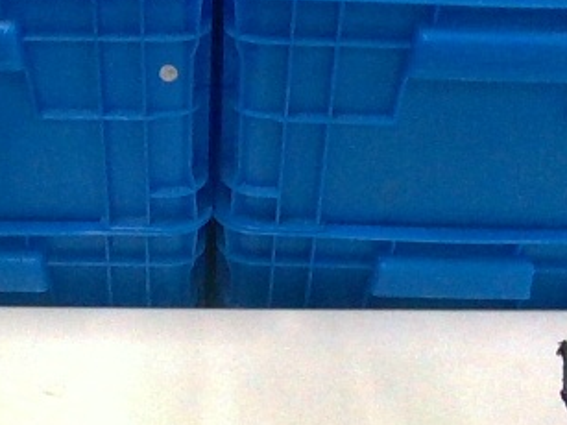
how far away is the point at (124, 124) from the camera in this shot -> Relative to the camera, the point at (124, 124) sits at a depth of 43.1 centimetres.
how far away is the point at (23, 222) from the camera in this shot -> Relative to the camera, the point at (23, 222) sits at a depth of 46.0 centimetres.
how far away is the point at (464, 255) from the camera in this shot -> Relative to the camera, the point at (464, 255) sits at a depth of 50.7 centimetres.
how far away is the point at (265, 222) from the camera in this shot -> Relative to the camera, the point at (265, 222) sits at a depth of 48.3 centimetres.
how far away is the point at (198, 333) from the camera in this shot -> Relative to the camera, the point at (198, 333) sits at a depth of 47.1 centimetres.
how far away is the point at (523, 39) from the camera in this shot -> Relative to the camera, the point at (523, 39) sits at a depth of 41.2 centimetres.
